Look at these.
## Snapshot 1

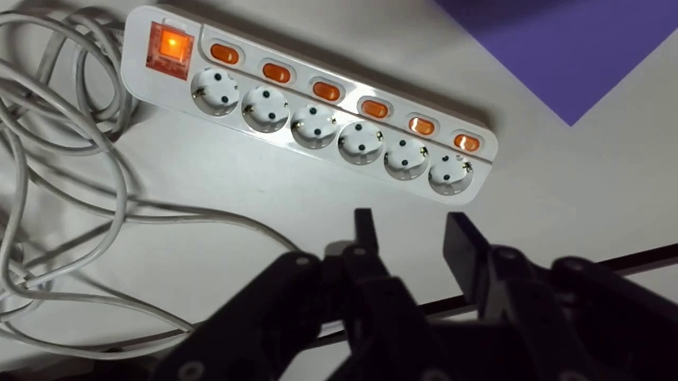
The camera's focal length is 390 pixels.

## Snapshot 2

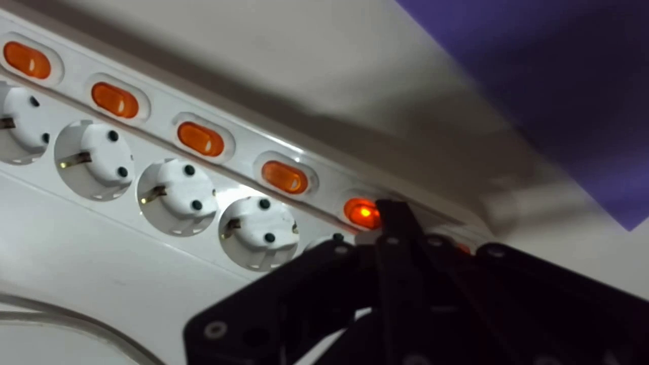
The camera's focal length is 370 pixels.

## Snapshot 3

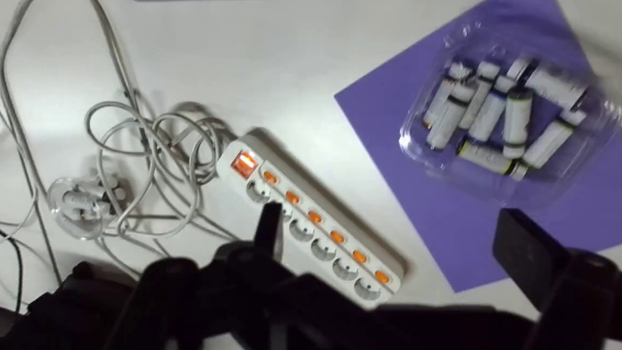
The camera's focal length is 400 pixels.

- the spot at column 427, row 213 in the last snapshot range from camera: 21 in
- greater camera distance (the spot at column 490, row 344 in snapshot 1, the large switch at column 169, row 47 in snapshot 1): the large switch at column 169, row 47 in snapshot 1
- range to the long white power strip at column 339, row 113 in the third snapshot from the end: 13 in
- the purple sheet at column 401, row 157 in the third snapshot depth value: 20 in
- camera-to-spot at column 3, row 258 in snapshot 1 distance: 14 in
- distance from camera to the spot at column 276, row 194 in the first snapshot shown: 15 in
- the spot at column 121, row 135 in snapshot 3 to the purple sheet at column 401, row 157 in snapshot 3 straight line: 19 in
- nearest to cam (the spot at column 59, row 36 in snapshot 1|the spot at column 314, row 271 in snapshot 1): the spot at column 314, row 271 in snapshot 1
